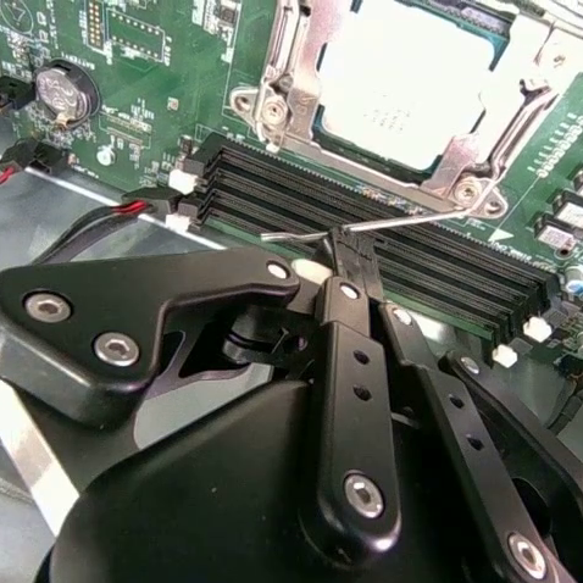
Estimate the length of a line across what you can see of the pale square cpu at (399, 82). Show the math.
True size ~ 4.7 cm
Edge pixels: (330, 52), (476, 116)
Size in pixels = sqrt((476 - 330)**2 + (116 - 52)**2) = 159 px
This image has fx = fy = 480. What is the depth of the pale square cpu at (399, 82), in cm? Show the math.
Depth = focal length * true size / size in pixels = 480 * 4.7 / 159 = 14.2 cm
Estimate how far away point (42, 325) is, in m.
0.070
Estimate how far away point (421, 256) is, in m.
0.188
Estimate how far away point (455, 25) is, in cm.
12.6
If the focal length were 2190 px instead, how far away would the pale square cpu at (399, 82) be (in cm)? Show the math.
Depth = focal length * true size / size in pixels = 2190 * 4.7 / 159 = 64.7 cm
